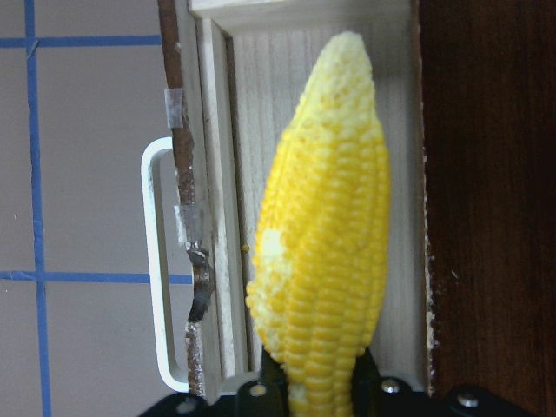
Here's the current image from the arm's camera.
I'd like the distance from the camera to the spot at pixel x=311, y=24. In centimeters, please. It's about 26.3 centimeters away.
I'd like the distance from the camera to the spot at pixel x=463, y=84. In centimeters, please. It's about 18.2 centimeters away.
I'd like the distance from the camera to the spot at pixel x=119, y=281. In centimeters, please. It's about 41.8 centimeters away.
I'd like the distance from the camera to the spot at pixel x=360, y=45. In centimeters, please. It's about 12.3 centimeters away.
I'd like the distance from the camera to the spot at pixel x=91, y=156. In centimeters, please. It's about 40.9 centimeters away.
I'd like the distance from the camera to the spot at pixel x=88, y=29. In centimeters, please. It's about 39.8 centimeters away.
